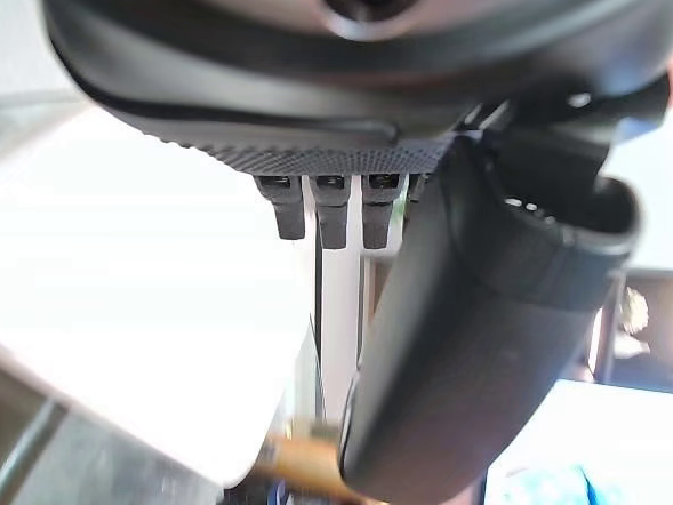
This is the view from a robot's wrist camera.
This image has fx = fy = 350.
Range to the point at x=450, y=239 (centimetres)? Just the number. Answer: 5.5
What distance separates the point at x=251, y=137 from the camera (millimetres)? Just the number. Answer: 66
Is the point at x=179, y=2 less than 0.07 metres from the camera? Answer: yes
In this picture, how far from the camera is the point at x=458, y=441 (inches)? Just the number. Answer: 2.8
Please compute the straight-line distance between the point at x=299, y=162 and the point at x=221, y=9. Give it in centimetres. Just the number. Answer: 4.0
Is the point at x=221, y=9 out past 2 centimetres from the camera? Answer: yes
